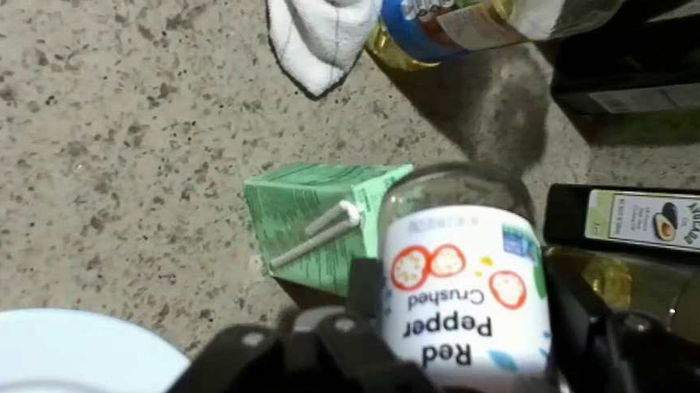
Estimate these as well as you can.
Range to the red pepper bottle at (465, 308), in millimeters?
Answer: 137 mm
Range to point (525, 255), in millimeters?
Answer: 151 mm
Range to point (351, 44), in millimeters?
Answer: 366 mm
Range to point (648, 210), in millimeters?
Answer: 475 mm
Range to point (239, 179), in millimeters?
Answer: 361 mm
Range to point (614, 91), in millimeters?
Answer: 512 mm
